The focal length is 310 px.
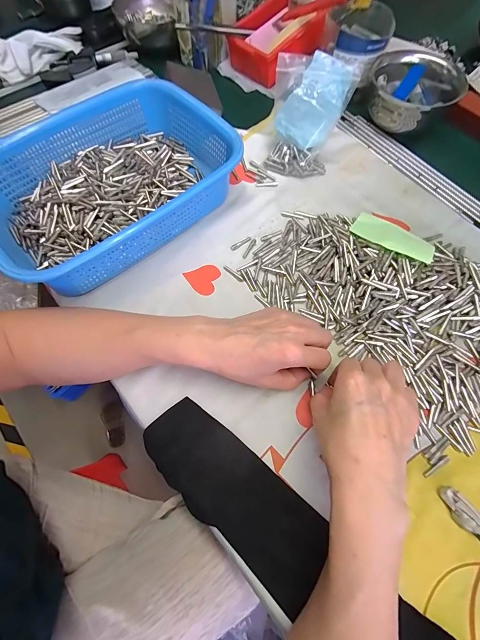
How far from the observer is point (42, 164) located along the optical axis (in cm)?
38.4

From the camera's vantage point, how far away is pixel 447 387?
0.295 meters

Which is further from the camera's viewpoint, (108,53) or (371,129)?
(108,53)

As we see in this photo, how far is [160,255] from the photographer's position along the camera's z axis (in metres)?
0.368

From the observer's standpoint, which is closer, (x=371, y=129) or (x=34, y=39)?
(x=371, y=129)

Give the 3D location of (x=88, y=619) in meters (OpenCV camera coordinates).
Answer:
(-0.156, 0.308, 0.316)

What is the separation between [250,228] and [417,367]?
245mm

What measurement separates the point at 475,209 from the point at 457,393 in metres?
0.255

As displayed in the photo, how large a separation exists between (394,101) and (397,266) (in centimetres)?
24.7

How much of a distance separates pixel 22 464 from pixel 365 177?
61.7 cm

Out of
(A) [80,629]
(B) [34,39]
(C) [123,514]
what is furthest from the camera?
(B) [34,39]

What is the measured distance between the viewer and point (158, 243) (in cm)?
36.1

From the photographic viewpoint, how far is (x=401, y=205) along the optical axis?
0.405 metres

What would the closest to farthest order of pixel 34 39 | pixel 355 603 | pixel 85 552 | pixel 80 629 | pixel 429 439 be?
pixel 355 603
pixel 429 439
pixel 80 629
pixel 85 552
pixel 34 39

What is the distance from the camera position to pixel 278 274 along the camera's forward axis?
0.356 metres

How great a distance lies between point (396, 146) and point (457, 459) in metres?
0.415

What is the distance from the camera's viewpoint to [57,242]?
362mm

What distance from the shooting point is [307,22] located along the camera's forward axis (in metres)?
0.461

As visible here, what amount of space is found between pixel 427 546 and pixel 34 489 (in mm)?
454

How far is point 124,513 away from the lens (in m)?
0.431

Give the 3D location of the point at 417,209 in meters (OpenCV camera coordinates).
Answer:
(0.231, -0.144, 0.399)

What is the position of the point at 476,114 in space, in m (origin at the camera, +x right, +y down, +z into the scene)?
(0.332, -0.288, 0.431)
